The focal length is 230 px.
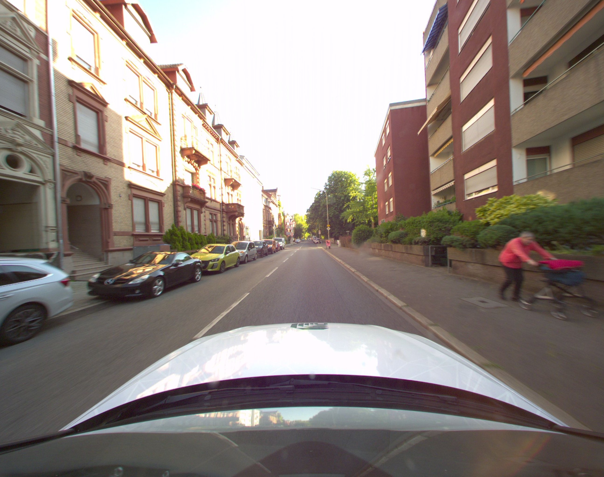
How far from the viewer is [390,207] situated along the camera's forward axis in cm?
2560

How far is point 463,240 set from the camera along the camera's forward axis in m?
7.10

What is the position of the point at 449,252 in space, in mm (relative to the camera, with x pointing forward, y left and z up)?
(7901, -5012, -518)

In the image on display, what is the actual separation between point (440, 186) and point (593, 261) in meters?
14.1

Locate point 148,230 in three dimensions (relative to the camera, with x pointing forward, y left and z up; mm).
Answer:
(14206, 9908, 416)

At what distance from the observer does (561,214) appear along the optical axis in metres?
4.56

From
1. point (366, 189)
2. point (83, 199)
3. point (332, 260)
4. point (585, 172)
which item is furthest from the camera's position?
point (366, 189)

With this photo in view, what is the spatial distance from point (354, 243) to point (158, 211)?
17231mm

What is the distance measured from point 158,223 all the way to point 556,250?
18703 mm

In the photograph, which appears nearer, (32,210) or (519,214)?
(519,214)

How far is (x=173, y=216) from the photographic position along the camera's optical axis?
664 inches

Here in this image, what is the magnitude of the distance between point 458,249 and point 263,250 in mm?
17030

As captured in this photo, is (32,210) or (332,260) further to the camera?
(332,260)

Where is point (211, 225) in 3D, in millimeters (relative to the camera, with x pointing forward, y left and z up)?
(23943, 10006, 1271)

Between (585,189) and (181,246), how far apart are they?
18.6 metres

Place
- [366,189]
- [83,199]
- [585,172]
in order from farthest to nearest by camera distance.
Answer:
[366,189]
[83,199]
[585,172]

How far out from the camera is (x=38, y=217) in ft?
28.8

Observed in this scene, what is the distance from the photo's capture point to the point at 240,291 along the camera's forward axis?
676 centimetres

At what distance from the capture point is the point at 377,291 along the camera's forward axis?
6.51 m

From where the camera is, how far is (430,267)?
9.38 metres

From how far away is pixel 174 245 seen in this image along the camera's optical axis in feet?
48.1

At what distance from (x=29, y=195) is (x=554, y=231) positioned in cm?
1666

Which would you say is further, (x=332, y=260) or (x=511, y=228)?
(x=332, y=260)
